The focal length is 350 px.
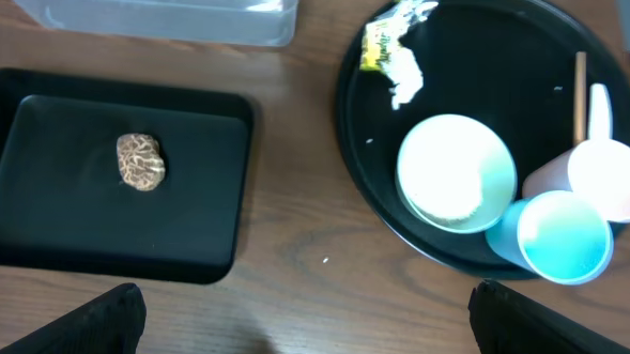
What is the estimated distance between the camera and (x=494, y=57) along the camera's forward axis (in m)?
0.432

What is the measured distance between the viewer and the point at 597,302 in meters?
0.372

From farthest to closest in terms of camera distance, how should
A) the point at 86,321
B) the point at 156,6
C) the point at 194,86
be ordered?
the point at 194,86 → the point at 156,6 → the point at 86,321

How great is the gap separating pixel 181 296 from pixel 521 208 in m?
0.327

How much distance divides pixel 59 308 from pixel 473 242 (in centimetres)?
41.8

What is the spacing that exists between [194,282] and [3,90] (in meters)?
0.279

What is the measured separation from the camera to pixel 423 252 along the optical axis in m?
0.346

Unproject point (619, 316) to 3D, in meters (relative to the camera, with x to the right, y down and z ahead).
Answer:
(0.323, 0.147, 0.370)

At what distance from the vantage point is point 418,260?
0.366 metres

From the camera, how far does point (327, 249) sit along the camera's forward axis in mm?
361

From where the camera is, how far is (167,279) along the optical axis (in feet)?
1.107

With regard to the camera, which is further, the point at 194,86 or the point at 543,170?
the point at 194,86

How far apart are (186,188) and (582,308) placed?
0.436 metres

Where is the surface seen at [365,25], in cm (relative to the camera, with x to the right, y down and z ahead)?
(5.7, -17.3, 39.6)

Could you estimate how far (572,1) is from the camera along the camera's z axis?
46.8cm

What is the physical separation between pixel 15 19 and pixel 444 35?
20.04 inches

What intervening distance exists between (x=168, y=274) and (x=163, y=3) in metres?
0.267

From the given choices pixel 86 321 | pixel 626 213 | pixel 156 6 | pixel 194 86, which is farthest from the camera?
pixel 194 86

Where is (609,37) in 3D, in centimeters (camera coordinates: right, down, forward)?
(38.5, -18.2, 45.9)

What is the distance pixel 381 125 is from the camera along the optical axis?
395 millimetres

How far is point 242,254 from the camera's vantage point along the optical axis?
35.2cm

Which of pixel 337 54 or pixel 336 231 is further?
pixel 337 54

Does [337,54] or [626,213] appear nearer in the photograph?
[626,213]
